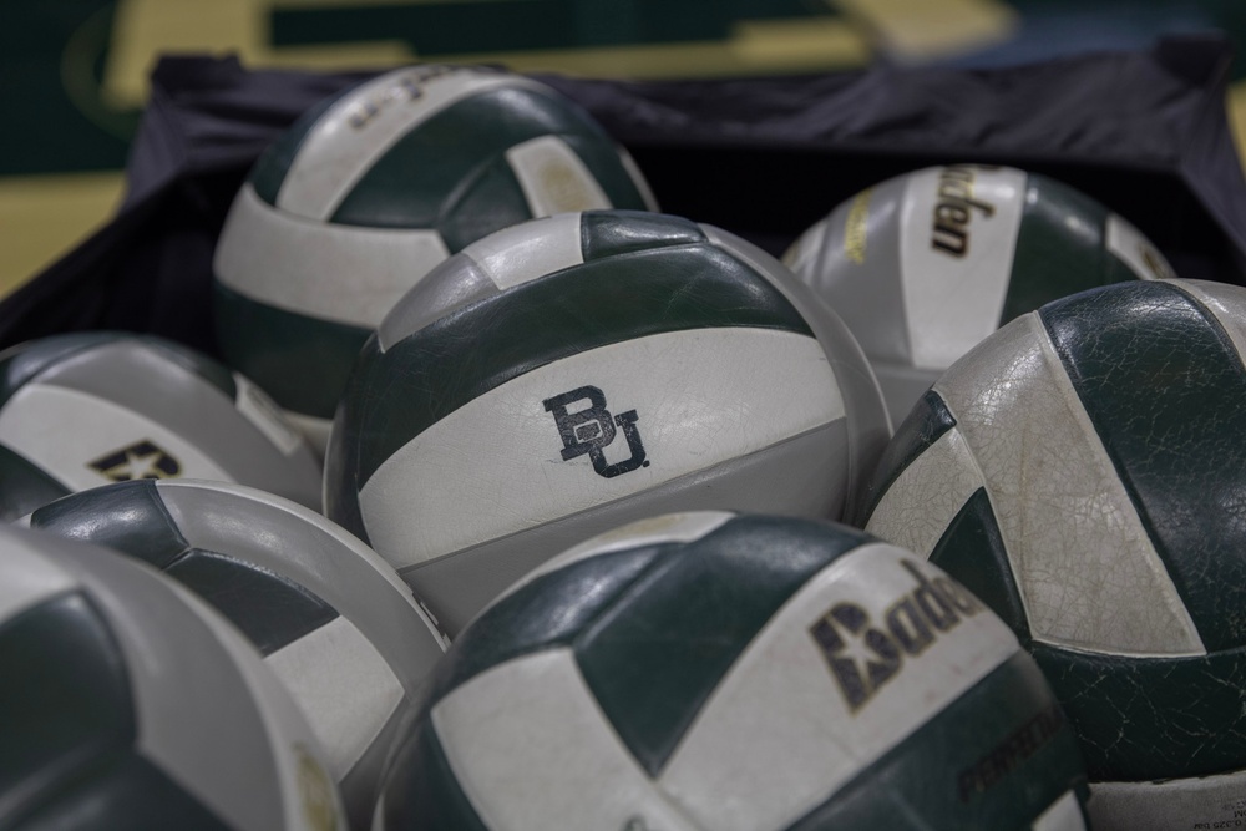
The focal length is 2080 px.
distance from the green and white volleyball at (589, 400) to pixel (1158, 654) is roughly 21.9 cm
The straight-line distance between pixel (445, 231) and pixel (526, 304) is 15.8 cm.
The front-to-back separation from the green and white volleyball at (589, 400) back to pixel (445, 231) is 17.5 cm.
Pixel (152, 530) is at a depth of 74.1 cm.
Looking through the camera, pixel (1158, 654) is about 69.7 cm away.
